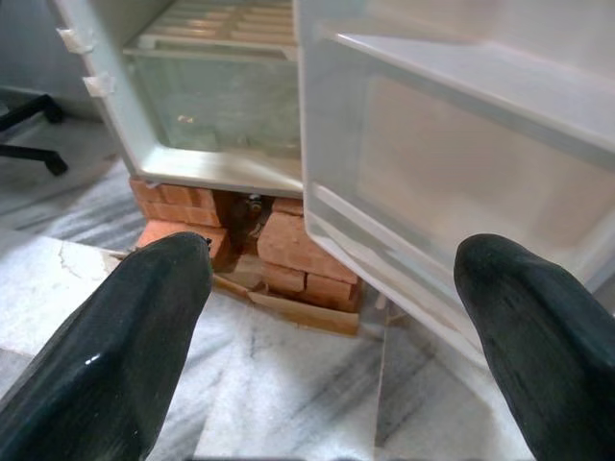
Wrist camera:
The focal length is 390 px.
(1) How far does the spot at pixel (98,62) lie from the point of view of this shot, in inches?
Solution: 25 inches
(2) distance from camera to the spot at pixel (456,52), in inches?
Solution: 13 inches
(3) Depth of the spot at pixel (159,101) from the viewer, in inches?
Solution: 30 inches
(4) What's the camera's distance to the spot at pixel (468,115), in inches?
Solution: 14 inches
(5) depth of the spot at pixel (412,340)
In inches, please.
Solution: 32 inches
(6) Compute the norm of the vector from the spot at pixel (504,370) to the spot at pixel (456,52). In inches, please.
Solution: 13 inches
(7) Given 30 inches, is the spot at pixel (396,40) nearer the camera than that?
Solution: Yes
